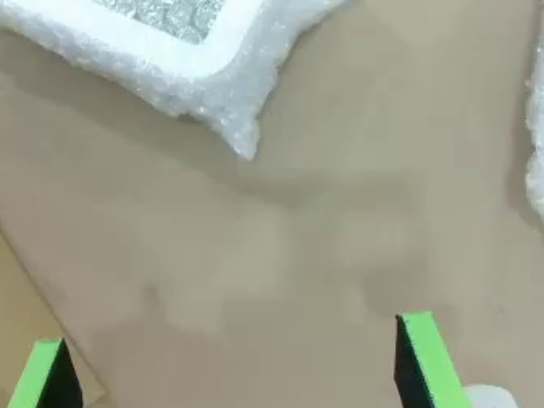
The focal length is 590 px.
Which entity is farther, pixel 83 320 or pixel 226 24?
pixel 83 320

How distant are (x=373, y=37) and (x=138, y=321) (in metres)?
0.16

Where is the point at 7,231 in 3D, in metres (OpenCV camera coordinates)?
(-0.125, 0.014, 0.259)

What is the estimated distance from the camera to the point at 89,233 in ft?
0.84

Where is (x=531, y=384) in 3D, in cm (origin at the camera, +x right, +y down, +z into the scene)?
(11.6, 8.0, 23.6)

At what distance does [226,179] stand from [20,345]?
0.11m

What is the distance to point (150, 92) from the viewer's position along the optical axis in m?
0.21

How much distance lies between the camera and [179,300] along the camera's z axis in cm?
25.0

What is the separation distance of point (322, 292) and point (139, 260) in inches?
3.17

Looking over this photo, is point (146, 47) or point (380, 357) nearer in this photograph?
point (146, 47)

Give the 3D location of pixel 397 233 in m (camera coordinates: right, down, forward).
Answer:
(0.053, 0.012, 0.244)

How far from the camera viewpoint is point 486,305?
24.0 cm

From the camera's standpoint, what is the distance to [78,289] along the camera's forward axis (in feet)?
0.83

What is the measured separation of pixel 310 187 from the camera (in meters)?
0.25

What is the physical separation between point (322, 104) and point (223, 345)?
0.11m

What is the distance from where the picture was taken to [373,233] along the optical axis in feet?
0.80

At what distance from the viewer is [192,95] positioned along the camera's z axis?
20.5 centimetres

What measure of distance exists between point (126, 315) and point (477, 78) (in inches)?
7.36

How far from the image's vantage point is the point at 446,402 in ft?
0.36

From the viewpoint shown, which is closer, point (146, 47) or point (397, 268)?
point (146, 47)
